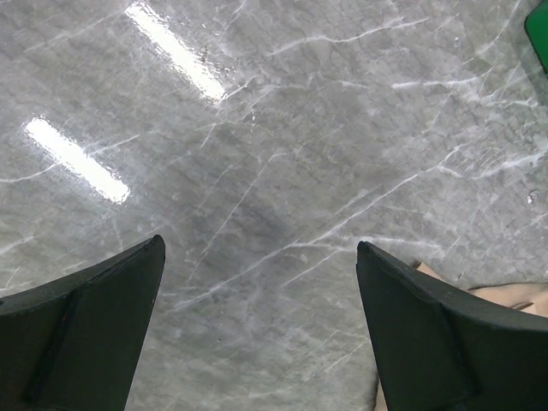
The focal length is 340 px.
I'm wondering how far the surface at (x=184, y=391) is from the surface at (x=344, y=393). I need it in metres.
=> 0.157 m
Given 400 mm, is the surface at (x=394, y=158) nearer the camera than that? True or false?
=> true
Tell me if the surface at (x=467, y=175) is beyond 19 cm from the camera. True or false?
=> true
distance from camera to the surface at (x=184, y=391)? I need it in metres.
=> 0.283 m
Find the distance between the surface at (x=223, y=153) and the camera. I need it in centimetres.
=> 24.3 cm
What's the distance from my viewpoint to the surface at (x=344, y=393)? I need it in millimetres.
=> 330 mm
